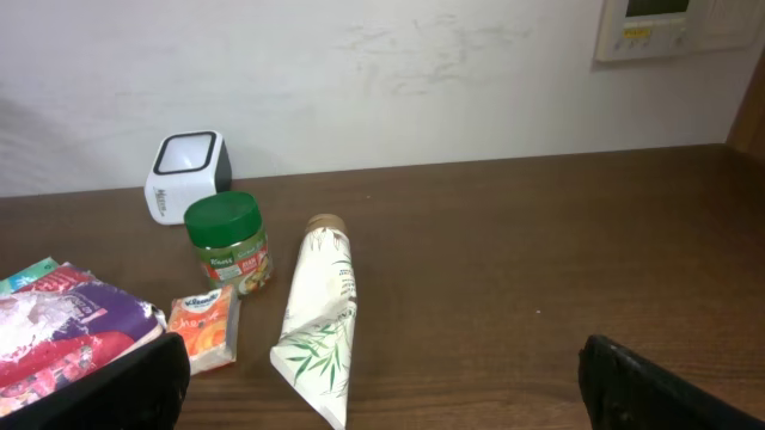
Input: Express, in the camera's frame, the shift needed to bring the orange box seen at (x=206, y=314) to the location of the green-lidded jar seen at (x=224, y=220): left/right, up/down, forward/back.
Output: right 8 millimeters, up 78 millimeters, forward 19 millimeters
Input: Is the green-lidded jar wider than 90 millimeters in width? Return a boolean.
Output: false
